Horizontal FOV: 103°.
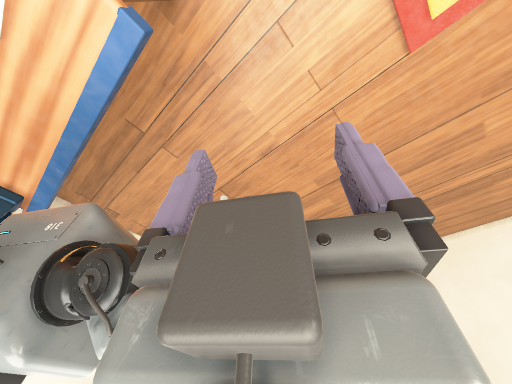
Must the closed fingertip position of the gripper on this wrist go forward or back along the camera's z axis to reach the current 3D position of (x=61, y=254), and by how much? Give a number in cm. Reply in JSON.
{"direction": "forward", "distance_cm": 16.6}

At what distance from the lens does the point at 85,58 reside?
404 millimetres

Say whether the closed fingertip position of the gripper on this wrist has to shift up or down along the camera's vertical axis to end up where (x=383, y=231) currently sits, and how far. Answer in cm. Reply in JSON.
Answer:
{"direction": "down", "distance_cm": 4.2}

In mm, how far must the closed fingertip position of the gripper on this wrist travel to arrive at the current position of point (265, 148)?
1253

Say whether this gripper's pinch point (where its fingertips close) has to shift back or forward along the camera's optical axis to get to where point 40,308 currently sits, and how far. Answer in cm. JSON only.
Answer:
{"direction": "forward", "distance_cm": 13.2}

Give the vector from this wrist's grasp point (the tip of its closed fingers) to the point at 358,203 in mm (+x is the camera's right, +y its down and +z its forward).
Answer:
(45, 36, -45)

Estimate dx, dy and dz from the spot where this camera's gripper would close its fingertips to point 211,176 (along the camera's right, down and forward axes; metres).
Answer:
(-0.046, 0.018, 0.005)

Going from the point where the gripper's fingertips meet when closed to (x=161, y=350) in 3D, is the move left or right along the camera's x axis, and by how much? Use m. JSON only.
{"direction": "left", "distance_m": 0.036}

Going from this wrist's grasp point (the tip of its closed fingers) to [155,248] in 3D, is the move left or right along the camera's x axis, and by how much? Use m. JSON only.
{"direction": "left", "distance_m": 0.051}

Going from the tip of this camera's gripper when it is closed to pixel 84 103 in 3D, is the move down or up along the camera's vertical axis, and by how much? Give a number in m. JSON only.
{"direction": "up", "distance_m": 0.174}

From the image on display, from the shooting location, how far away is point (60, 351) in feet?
0.999

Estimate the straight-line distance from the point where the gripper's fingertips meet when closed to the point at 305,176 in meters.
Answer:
1.427

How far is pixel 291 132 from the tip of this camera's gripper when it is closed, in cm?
120.6

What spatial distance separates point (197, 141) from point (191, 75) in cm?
40.0

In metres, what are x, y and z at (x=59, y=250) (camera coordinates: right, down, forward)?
(-0.310, 0.092, 0.319)

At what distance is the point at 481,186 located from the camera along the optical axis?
152.9 centimetres

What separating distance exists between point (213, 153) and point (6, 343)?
1.251 meters

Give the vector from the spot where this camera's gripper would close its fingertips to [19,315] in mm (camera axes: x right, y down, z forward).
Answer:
(-341, 202, 127)

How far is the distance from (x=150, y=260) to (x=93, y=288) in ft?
0.942

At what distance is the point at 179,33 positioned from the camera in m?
0.963
